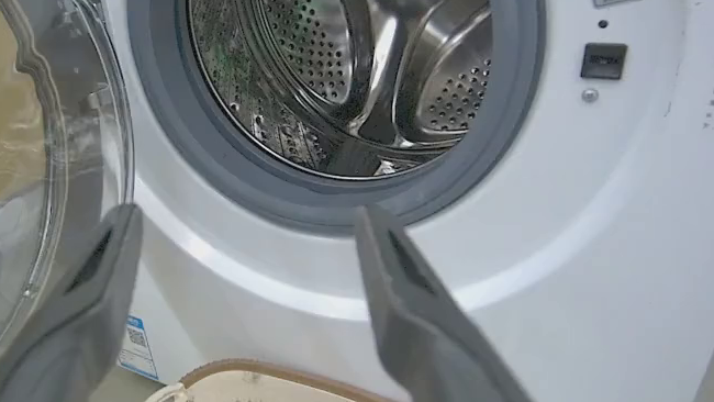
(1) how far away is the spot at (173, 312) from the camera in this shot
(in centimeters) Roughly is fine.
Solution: 61 centimeters.
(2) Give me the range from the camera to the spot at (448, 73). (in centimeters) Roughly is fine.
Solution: 78 centimeters.
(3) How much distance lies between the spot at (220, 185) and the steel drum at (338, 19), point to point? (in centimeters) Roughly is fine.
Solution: 38 centimeters.
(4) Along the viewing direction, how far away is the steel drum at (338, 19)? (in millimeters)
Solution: 790 millimeters.
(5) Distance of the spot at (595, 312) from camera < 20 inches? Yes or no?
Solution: Yes.
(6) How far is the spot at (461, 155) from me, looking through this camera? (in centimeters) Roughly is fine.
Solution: 42 centimeters.
